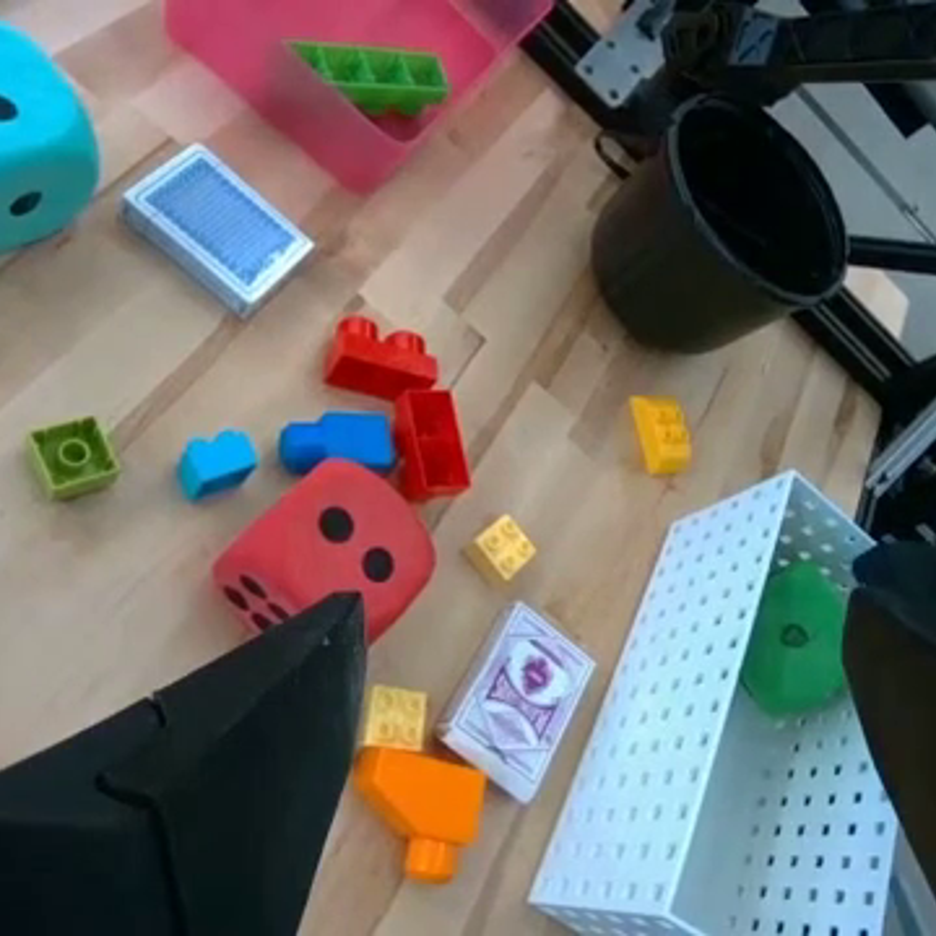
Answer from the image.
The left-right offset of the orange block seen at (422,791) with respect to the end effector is 70 mm to the left.
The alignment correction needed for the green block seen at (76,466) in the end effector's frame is 233 mm to the left and 78 mm down.
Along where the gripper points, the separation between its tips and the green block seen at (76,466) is 283 mm.
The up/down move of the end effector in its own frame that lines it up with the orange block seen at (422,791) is 244 mm down.
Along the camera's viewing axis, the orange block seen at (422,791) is 431 mm out.
